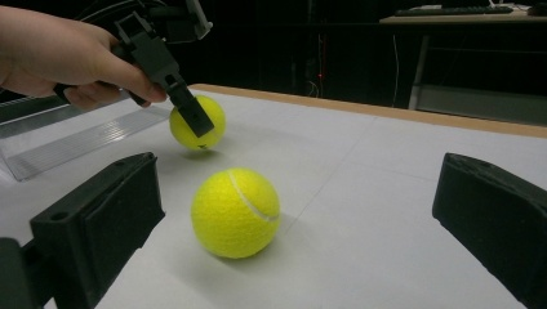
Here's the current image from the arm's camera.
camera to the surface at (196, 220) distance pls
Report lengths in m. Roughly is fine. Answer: 0.19 m
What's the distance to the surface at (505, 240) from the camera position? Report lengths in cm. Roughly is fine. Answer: 7 cm
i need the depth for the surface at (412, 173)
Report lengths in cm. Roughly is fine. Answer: 30 cm
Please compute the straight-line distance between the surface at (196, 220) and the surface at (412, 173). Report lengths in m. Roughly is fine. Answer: 0.23 m
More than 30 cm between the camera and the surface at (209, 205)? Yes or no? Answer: no
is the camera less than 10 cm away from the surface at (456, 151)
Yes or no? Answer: no
